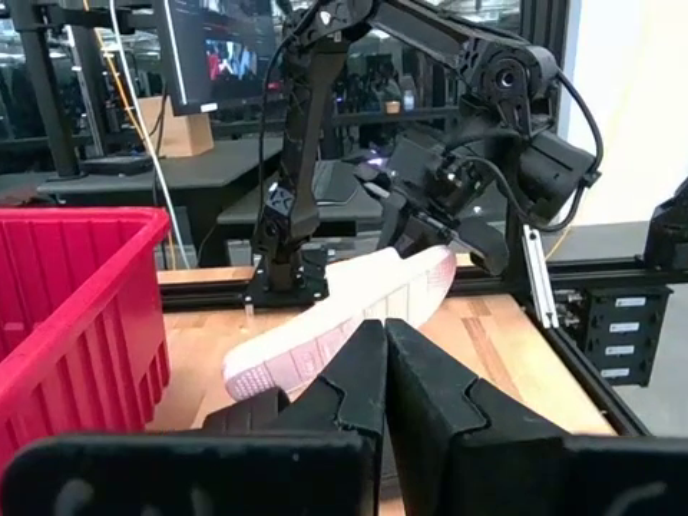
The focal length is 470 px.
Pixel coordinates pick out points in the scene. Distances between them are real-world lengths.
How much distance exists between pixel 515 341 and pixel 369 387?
23.58 inches

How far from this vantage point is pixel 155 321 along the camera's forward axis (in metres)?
0.505

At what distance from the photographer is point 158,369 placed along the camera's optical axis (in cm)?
51.6

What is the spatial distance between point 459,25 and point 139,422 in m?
0.516

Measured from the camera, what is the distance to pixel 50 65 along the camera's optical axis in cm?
104.8

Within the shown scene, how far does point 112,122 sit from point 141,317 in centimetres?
318.4

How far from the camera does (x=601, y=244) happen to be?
2.953m

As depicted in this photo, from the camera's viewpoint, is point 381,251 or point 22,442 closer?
point 22,442

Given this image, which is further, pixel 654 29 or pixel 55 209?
pixel 654 29

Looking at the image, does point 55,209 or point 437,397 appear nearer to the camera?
point 437,397

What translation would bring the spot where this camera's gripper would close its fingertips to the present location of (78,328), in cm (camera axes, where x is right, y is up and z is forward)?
(-18.6, -2.7, 19.4)

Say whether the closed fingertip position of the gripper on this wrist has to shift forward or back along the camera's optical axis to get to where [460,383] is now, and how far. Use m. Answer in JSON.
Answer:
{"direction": "back", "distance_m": 0.037}

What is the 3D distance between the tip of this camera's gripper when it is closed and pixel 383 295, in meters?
0.319

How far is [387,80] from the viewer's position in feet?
11.537

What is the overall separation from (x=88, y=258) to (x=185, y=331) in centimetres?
19.6

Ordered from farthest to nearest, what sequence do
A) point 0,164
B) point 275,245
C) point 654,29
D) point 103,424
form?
1. point 0,164
2. point 654,29
3. point 275,245
4. point 103,424

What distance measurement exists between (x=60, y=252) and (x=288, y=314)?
12.60 inches

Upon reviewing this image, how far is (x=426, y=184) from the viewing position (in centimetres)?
44.0

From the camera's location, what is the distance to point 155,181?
102.3 centimetres

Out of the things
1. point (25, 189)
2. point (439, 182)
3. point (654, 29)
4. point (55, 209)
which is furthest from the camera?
point (654, 29)

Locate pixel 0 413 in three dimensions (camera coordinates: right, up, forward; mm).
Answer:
(-168, -76, 222)

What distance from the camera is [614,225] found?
330.8cm

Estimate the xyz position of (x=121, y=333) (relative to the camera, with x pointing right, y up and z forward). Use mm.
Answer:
(-197, -67, 406)

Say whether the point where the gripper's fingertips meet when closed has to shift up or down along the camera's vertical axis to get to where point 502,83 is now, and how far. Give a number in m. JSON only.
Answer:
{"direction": "up", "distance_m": 0.184}

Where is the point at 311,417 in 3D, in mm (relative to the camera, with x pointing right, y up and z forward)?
(-4, -21, 61)

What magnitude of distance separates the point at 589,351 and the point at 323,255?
48.3 cm

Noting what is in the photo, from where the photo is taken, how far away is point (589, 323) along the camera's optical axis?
0.748m
